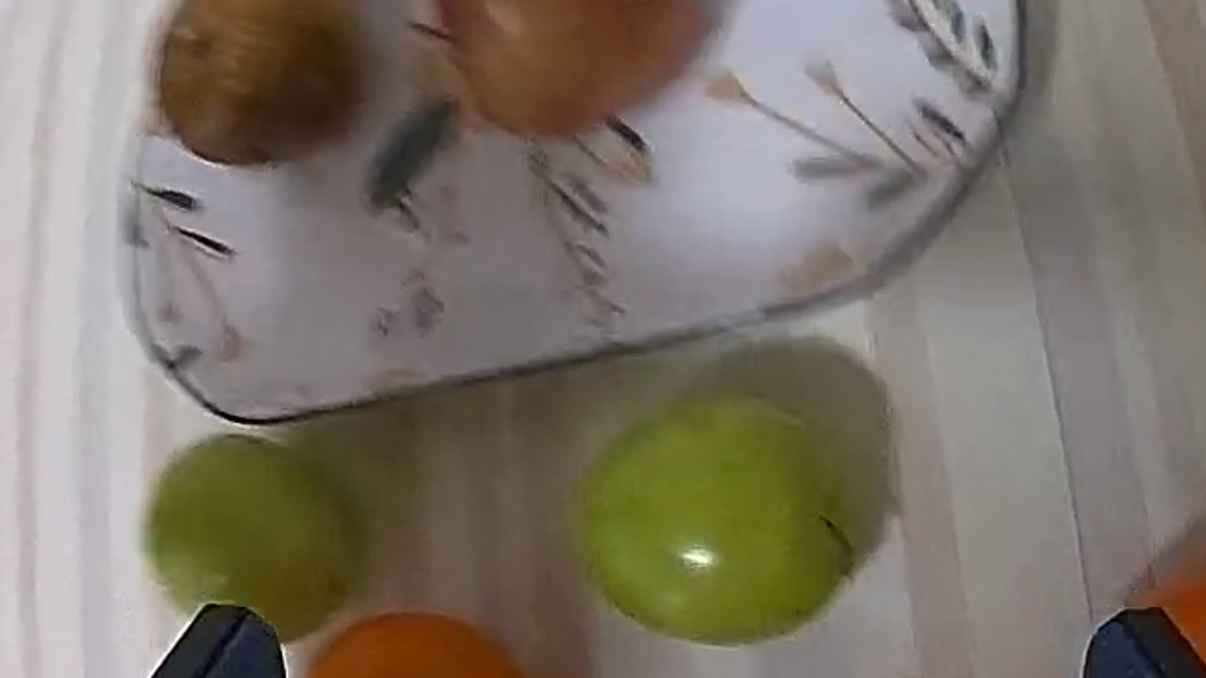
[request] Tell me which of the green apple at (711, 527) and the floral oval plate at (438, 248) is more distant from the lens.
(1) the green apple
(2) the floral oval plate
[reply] 2
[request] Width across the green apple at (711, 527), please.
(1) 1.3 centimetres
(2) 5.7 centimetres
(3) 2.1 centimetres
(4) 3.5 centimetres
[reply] 2
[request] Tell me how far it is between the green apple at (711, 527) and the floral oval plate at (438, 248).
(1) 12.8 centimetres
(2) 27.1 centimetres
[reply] 1
